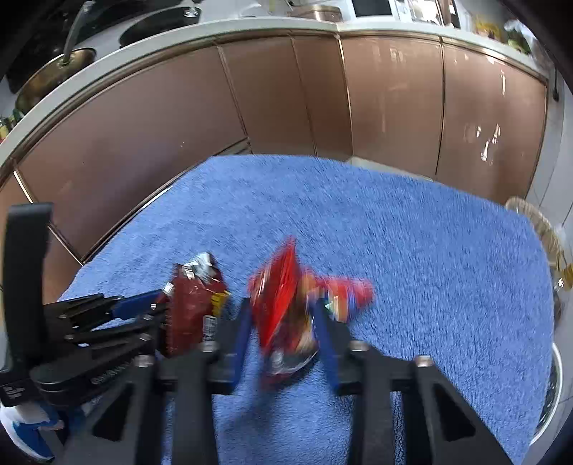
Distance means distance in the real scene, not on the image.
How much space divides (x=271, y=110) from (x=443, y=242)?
24.89 inches

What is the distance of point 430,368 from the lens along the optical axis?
5.7cm

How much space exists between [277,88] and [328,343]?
727mm

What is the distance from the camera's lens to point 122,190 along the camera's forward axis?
394 millimetres

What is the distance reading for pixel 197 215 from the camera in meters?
0.278

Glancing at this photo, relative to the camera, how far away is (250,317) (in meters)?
0.105

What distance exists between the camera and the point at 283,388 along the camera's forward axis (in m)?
0.123

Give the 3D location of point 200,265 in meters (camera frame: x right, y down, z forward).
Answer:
(-0.068, 0.014, 0.174)

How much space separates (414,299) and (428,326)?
24mm

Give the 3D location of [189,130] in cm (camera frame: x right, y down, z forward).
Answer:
(-23.1, -29.4, 45.1)

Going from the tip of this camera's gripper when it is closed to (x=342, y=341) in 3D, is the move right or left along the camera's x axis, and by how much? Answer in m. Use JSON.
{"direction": "right", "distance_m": 0.023}

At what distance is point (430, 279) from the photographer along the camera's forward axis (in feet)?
0.481

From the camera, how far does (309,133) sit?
0.754 m

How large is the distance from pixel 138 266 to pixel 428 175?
3.508ft

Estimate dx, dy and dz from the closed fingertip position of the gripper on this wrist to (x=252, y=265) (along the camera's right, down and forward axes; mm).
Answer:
(-29, -21, 70)

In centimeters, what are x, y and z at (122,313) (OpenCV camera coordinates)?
(-13.8, 5.6, 14.7)

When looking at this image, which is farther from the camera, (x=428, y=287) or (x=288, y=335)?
(x=428, y=287)

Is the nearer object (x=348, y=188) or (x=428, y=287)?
(x=428, y=287)

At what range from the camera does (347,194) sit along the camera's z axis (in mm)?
236

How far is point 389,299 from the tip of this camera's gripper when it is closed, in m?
0.080

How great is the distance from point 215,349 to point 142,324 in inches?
3.13

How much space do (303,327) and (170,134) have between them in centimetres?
51.9

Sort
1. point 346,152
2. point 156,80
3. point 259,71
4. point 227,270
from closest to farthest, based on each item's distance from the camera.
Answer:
point 227,270
point 156,80
point 259,71
point 346,152

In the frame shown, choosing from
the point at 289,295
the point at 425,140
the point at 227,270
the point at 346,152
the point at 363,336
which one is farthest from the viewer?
the point at 346,152

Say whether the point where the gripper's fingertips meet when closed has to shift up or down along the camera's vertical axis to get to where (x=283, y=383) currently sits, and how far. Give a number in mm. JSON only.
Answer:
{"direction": "down", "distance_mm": 51}

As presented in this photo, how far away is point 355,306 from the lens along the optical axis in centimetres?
13.6

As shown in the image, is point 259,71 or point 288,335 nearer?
point 288,335
